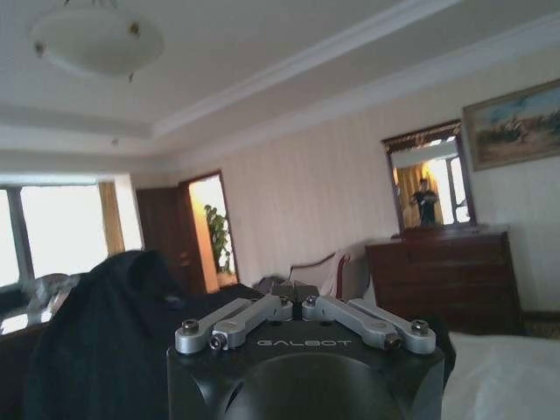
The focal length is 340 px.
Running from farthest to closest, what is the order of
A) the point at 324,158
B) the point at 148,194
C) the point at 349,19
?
1. the point at 148,194
2. the point at 324,158
3. the point at 349,19

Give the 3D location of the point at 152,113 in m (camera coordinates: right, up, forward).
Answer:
(-1.309, 1.058, 3.622)

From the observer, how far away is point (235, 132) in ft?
14.713

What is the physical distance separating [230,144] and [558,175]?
3575mm

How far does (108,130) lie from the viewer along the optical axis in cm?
363.9

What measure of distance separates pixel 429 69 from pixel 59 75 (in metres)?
3.112

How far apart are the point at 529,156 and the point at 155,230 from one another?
4.439 m

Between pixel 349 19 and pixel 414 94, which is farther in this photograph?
pixel 414 94

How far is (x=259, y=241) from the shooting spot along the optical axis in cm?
457.8

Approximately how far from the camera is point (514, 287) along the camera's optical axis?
2584mm

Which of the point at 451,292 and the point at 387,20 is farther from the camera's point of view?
the point at 451,292

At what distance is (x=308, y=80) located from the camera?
3094mm

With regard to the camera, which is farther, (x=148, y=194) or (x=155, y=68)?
(x=148, y=194)

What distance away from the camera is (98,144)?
398.1 cm

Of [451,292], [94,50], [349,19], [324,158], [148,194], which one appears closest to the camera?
[94,50]

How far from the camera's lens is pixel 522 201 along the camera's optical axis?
113.85 inches

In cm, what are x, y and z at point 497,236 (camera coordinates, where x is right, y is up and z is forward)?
(171.2, -18.5, 262.5)

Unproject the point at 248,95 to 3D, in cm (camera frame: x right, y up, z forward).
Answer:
(-26.3, 110.7, 323.1)

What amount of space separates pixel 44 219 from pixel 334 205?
3.763 meters

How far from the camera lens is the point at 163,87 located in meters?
3.021

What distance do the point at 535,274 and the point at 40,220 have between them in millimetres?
5524

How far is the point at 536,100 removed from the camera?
9.070ft

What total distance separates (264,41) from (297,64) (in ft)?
1.518
